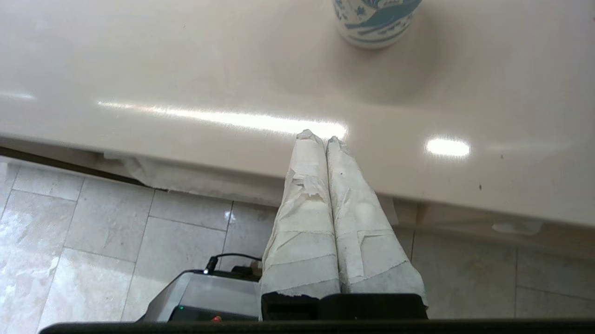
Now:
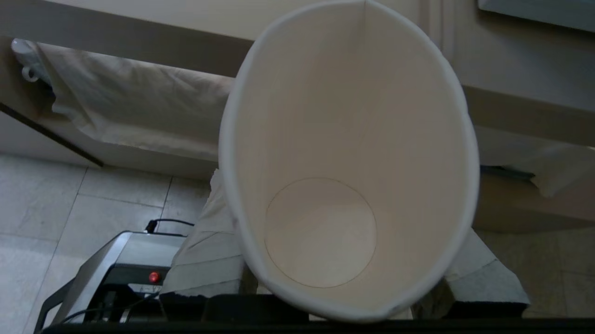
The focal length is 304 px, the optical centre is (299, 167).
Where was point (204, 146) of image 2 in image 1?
[258, 191]
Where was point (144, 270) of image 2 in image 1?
[206, 313]
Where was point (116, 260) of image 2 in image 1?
[179, 302]
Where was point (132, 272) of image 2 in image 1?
[195, 314]
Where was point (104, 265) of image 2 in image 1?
[169, 306]
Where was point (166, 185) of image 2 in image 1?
[228, 207]
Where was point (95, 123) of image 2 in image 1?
[145, 167]
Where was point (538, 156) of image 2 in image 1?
out of view
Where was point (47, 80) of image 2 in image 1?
hidden
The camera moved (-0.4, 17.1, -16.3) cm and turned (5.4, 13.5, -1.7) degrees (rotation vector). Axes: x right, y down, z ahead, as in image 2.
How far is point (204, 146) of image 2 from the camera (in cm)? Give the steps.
Same point in image 1: (258, 191)
Lens distortion: small
Corrected for the turn = (258, 191) rotated by (-5.4, -13.5, 1.7) degrees = (179, 220)
Shift in y = 220 - 146 = 74 px
Pixels from centre = 220 - 167 = 53 px
Depth = (focal length · move down - pixels from centre · move ahead) / shift = (304 · 17.1 - 53 · (-16.3)) / 74 = (5198.4 - (-863.9)) / 74 = 6062.3 / 74 = 81.9 cm
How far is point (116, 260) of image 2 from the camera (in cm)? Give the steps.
Same point in image 1: (179, 302)
Lens distortion: small
Corrected for the turn = (179, 302) rotated by (-5.4, -13.5, 1.7) degrees = (71, 355)
Shift in y = 355 - 260 = 95 px
Pixels from centre = 355 - 167 = 188 px
Depth = (focal length · move down - pixels from centre · move ahead) / shift = (304 · 17.1 - 188 · (-16.3)) / 95 = (5198.4 - (-3064.4)) / 95 = 8262.8 / 95 = 87.0 cm
